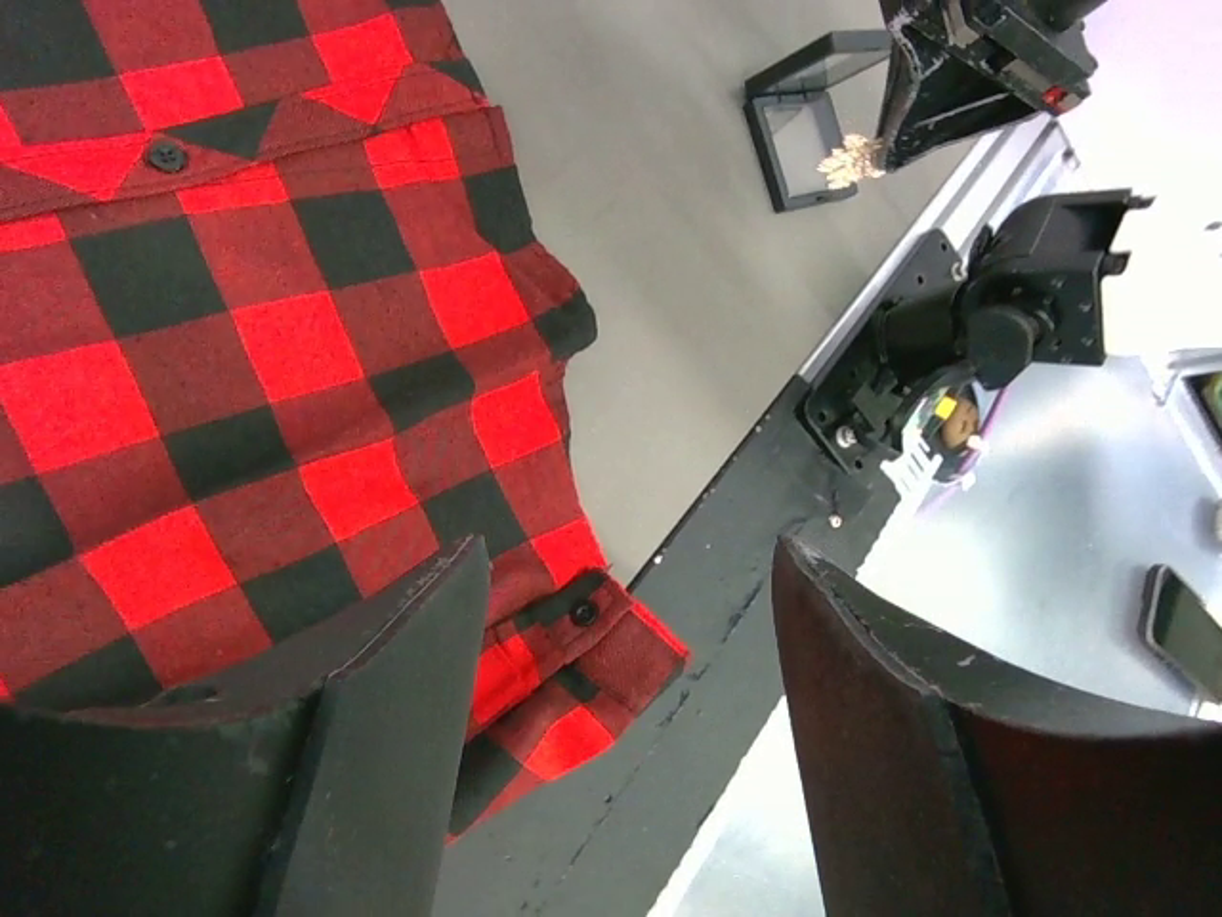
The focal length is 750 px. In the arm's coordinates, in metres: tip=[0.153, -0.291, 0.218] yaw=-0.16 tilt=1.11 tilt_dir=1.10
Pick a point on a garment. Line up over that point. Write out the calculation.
Garment: pixel (291, 319)
Where the gripper would land: (390, 565)
Offset right in the picture ≈ -0.046 m
Offset up in the picture ≈ 0.101 m
Picture right, in the arm's axes = (cos(yaw), sin(yaw)) = (cos(-0.16), sin(-0.16)) = (0.987, -0.159)
Picture up, in the arm's axes = (-sin(yaw), cos(yaw)) = (0.159, 0.987)
Move = offset right × picture right + offset up × picture up = -0.046 × (0.987, -0.159) + 0.101 × (0.159, 0.987) = (-0.029, 0.107) m
New position = tip + move = (0.153, -0.291) + (-0.029, 0.107) = (0.124, -0.184) m
Length of the move = √((-0.029)² + 0.107²) = 0.111 m
Lined up before moving (within 0.02 m)? 0.111 ≥ 0.02, so no
